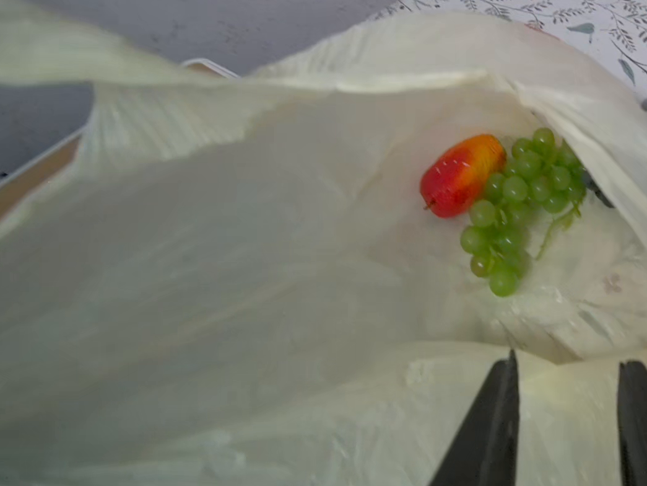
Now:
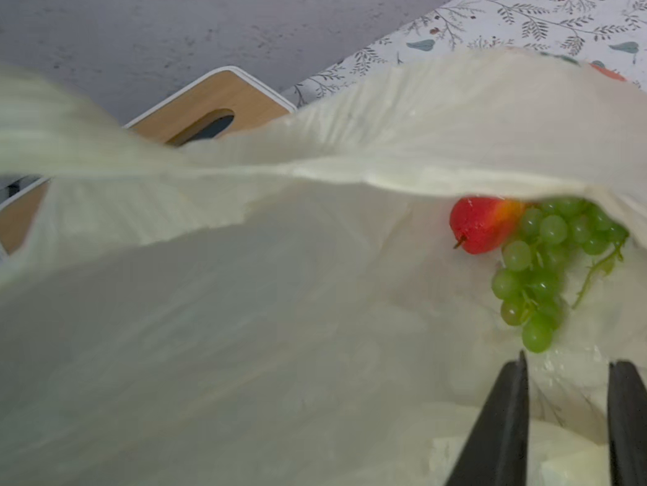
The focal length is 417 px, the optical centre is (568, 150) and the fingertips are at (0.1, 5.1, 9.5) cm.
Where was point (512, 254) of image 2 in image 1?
[478, 213]
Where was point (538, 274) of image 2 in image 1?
[503, 231]
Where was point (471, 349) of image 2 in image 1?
[444, 300]
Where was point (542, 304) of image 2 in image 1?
[507, 256]
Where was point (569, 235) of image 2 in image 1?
[530, 194]
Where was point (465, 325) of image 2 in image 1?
[437, 279]
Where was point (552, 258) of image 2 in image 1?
[515, 215]
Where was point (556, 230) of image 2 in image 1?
[518, 190]
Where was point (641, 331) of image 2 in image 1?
[597, 275]
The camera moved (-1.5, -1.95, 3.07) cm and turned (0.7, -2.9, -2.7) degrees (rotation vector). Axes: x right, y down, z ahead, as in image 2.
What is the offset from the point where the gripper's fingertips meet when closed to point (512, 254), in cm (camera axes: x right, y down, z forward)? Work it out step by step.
Match in image 1: (478, 213)
Lens distortion: small
Corrected for the turn = (478, 213) rotated by (-0.7, 2.9, 2.7) degrees = (497, 214)
Disparity in y = 214 - 254 = -40 px
Pixels from centre = 214 - 150 = 64 px
Depth = (focal length * move down - pixels from centre * move ahead) / disparity = (417 * (-1.95) - 64 * 3.07) / (-40) = (-813.15 - 196.48) / (-40) = -1009.63 / (-40) = 25.2 cm
Right of the camera ≈ -3.4 cm
Down from the camera ≈ 5.9 cm
From the fingertips = (right, down, depth) - fingertips = (-3.4, 5.9, 25.2) - (0.1, 5.1, 9.5) = (-3.5, 0.8, 15.7) cm
Between the fingers? no
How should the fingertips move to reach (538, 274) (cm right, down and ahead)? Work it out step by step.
Match in image 1: (503, 231)
Lens distortion: small
Corrected for the turn = (503, 231) rotated by (-0.7, 2.9, 2.7) degrees = (520, 233)
Disparity in y = 233 - 274 = -41 px
Pixels from centre = 233 - 150 = 83 px
Depth = (focal length * move down - pixels from centre * move ahead) / disparity = (417 * (-1.95) - 83 * 3.07) / (-41) = (-813.15 - 254.81) / (-41) = -1067.96 / (-41) = 26.0 cm
Right of the camera ≈ -1.9 cm
Down from the camera ≈ 7.3 cm
From the fingertips = (right, down, depth) - fingertips = (-1.9, 7.3, 26.0) - (0.1, 5.1, 9.5) = (-2.0, 2.2, 16.5) cm
Between the fingers? no
